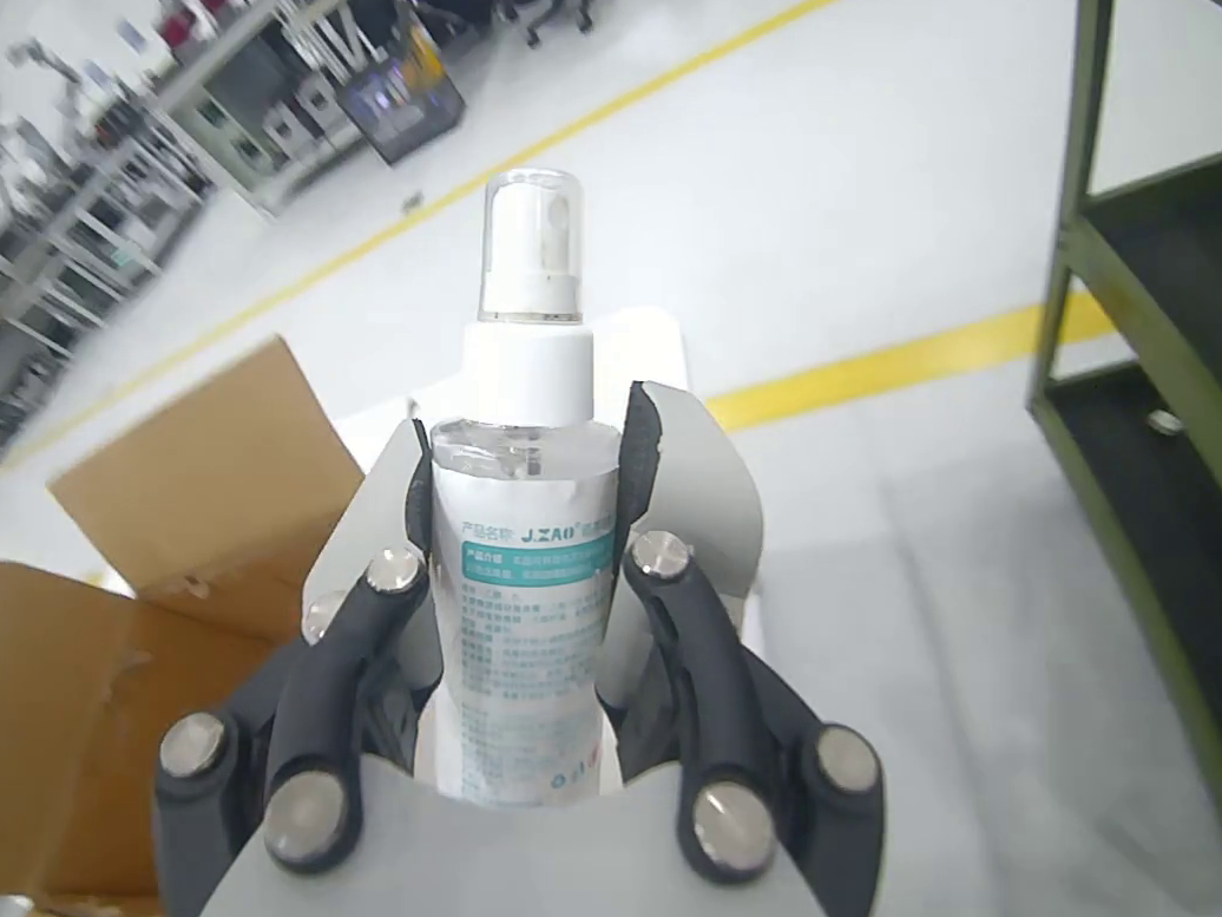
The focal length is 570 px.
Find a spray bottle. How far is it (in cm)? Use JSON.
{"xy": [525, 470], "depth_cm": 10.3}
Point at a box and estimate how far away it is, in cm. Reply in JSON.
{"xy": [53, 687], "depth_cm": 42.5}
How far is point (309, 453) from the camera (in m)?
0.372
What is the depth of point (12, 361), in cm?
429.5
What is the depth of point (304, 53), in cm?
306.8
